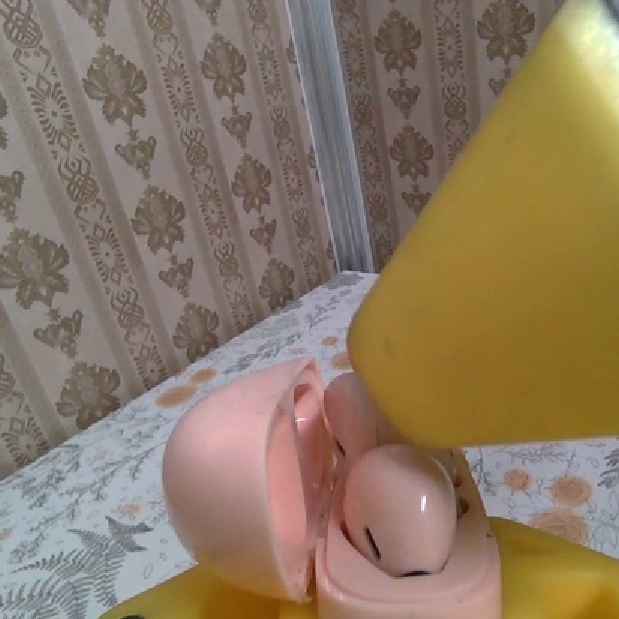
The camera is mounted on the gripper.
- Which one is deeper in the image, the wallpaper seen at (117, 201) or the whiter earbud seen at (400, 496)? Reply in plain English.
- It would be the wallpaper.
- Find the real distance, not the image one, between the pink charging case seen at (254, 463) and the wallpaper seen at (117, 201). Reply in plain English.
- Looks like 24.0 inches.
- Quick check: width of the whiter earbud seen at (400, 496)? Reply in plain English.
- Approximately 0.5 inches.
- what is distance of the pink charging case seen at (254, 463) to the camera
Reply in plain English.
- Depth: 2.2 inches.
